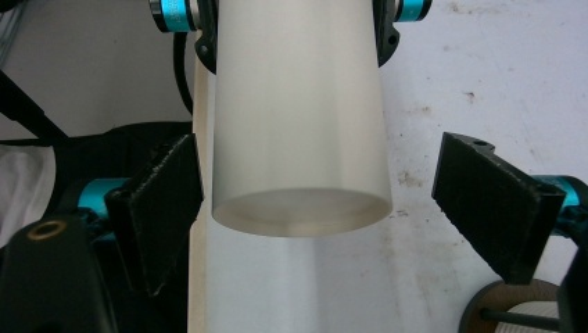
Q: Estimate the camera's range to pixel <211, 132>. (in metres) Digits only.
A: 0.286
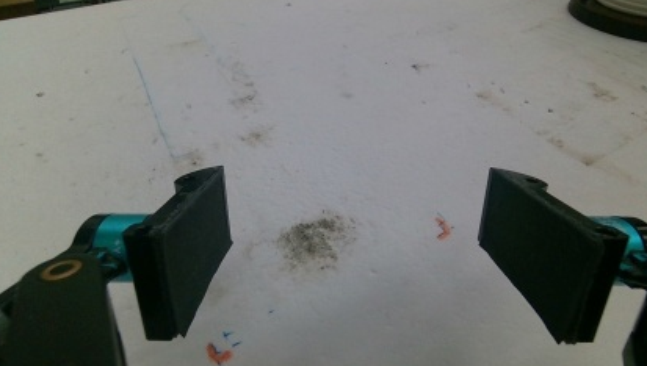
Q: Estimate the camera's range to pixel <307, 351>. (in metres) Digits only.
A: 0.109
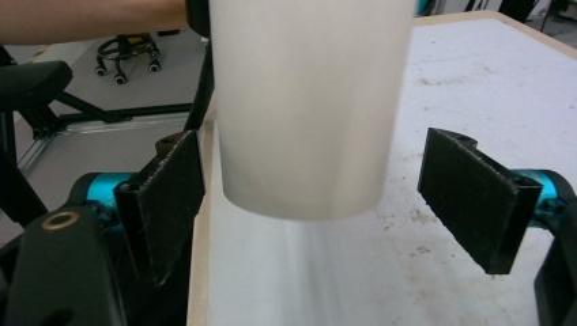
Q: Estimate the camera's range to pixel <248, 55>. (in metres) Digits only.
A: 0.088
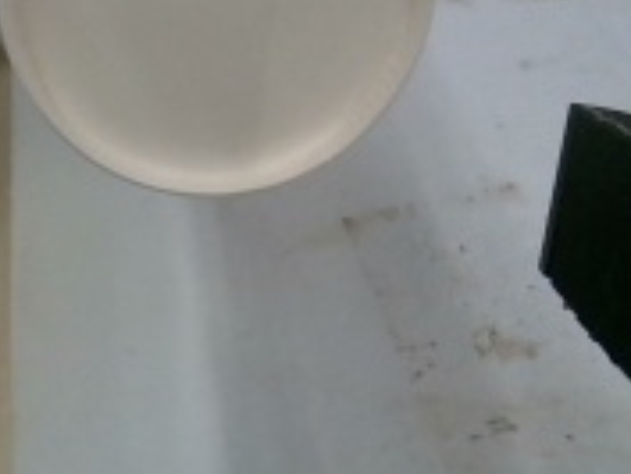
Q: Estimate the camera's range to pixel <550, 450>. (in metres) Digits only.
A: 0.267
